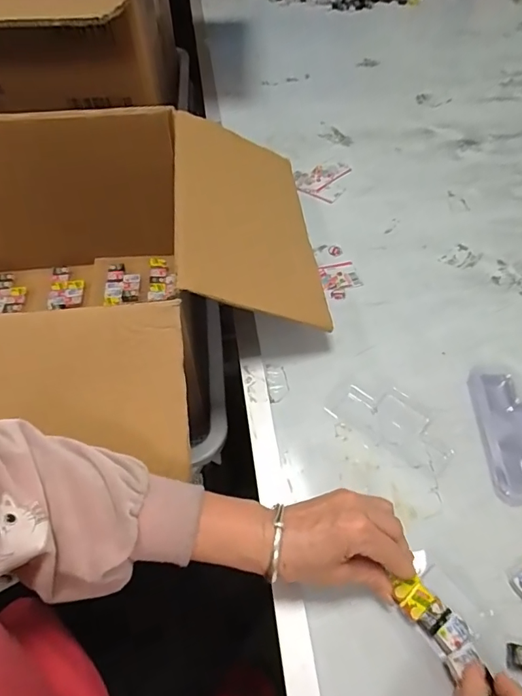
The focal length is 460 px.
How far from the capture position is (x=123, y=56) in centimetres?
71.8

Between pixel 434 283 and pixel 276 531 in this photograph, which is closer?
pixel 276 531

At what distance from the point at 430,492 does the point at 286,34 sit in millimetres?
1010

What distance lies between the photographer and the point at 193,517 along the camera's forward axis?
1.069ft

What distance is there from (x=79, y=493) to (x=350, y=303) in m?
0.37

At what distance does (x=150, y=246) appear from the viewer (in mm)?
787

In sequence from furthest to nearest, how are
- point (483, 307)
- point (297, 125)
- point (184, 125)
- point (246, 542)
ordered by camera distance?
point (297, 125) → point (184, 125) → point (483, 307) → point (246, 542)

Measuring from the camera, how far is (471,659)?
330 millimetres

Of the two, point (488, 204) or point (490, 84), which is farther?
point (490, 84)

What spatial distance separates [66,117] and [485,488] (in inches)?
25.37

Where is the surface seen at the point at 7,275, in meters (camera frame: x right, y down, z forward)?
(-0.409, -0.116, 0.776)

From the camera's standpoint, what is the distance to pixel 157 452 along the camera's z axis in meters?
0.39

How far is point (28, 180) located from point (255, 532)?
1.902ft

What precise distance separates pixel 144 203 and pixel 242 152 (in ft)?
0.61

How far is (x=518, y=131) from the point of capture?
30.53 inches

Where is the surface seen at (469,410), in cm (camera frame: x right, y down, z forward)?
(21.7, 6.6, 46.4)

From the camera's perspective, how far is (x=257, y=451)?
0.45 metres

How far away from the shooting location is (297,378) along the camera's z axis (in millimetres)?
496

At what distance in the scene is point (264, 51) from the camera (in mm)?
961

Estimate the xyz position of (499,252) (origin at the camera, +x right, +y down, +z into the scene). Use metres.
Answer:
(0.318, -0.125, 0.599)

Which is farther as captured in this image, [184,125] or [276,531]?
[184,125]

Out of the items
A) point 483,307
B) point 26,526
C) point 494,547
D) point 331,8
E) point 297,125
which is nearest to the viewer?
point 26,526

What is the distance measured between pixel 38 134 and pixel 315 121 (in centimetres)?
43.0
